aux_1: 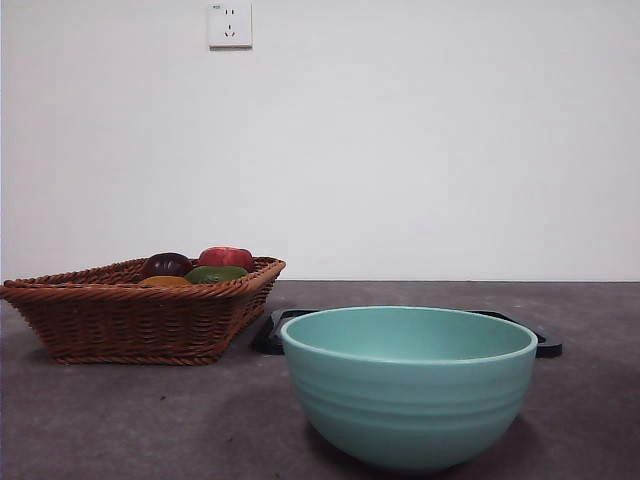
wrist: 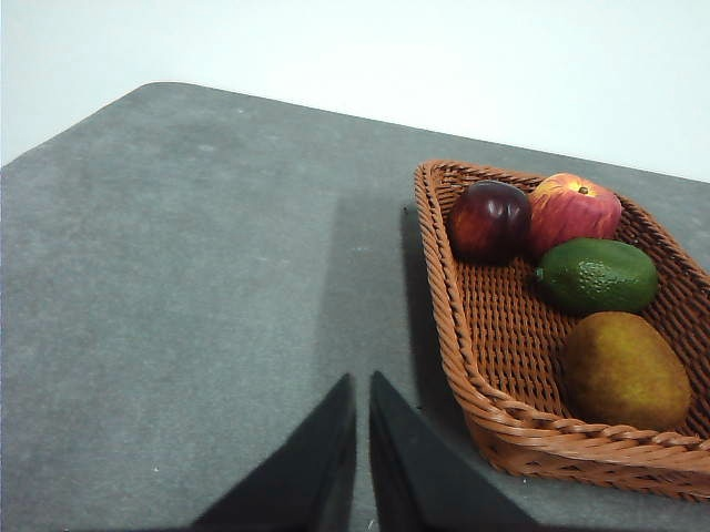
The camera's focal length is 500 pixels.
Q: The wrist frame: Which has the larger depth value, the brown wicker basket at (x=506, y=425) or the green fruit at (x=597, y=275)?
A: That would be the green fruit.
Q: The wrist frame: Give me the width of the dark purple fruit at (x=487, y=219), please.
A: 2.4 inches
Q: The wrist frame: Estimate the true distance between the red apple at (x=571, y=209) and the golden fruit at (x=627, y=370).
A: roughly 6.0 inches
